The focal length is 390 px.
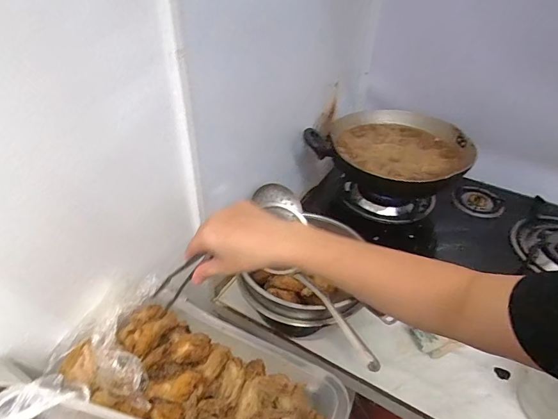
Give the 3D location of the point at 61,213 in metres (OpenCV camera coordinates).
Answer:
(-0.295, 0.005, 0.526)

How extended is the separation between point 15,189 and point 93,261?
136mm

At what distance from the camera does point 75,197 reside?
53.0cm

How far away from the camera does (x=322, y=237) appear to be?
15.83 inches

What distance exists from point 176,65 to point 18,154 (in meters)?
0.224

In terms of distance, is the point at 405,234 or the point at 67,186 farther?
the point at 405,234

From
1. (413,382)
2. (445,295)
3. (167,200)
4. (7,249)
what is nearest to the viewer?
(445,295)

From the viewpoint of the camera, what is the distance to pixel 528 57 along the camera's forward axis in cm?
81.0

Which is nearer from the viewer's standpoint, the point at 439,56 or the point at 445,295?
the point at 445,295

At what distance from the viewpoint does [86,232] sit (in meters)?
0.546

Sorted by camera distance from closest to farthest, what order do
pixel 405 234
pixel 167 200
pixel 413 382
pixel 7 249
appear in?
pixel 7 249
pixel 167 200
pixel 413 382
pixel 405 234

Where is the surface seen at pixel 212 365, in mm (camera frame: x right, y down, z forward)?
(-87, 204, 508)

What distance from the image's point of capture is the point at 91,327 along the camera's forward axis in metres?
0.499

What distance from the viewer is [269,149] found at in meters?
0.982

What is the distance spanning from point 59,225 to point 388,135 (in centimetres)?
70.8

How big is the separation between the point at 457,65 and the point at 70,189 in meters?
0.823

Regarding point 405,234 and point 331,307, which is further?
point 405,234

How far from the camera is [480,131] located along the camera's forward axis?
109.3 cm

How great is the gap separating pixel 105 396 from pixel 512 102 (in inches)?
41.70

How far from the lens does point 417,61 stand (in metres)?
0.890

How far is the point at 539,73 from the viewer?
860 mm

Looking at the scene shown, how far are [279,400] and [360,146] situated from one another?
1.896 feet

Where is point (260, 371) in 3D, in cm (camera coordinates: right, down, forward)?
(-2.3, 20.8, 49.9)
